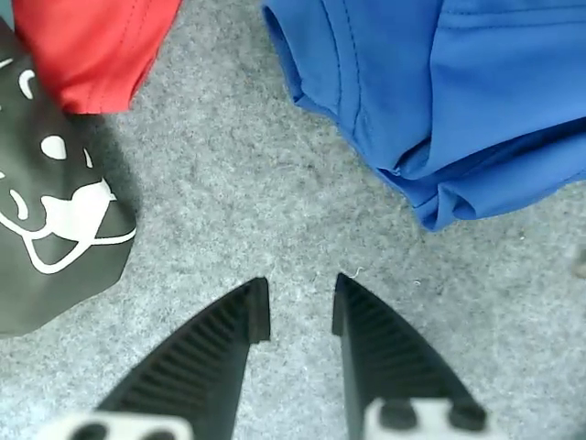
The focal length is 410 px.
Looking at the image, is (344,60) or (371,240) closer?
(344,60)

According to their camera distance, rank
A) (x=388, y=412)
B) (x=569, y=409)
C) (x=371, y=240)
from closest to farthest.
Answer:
(x=388, y=412) → (x=371, y=240) → (x=569, y=409)

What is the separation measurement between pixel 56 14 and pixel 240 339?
0.145 m

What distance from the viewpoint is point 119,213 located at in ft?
0.614

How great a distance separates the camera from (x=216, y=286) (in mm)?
223

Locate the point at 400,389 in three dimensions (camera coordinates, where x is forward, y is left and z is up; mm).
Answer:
(84, -22, -34)

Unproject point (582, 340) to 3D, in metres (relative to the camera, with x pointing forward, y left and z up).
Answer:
(0.235, -0.166, -0.068)

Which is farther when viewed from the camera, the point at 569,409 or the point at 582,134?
the point at 569,409

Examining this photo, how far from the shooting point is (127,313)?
22.9 centimetres

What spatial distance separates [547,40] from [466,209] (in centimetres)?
7.2

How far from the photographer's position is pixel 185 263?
0.218 metres

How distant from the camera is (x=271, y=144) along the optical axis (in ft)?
0.645

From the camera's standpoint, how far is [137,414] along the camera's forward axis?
7.8cm

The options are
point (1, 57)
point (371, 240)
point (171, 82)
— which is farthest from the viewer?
point (371, 240)

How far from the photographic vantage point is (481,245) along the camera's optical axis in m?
0.214

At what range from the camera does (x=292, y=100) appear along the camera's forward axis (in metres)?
0.183

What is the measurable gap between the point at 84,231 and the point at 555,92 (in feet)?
0.648

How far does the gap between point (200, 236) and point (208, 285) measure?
1.13 inches

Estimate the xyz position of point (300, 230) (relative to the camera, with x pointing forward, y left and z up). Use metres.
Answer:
(0.212, -0.005, -0.005)

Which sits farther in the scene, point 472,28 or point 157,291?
point 157,291

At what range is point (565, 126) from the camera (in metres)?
0.173

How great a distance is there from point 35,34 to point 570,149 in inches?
8.60

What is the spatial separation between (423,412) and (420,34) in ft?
0.461
